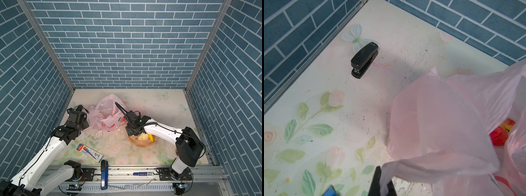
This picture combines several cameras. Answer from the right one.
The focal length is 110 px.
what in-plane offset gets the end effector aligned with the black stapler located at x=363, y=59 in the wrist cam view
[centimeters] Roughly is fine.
4 cm to the left and 6 cm up, then it's aligned.
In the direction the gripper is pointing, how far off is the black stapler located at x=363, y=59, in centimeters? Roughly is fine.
24 cm.
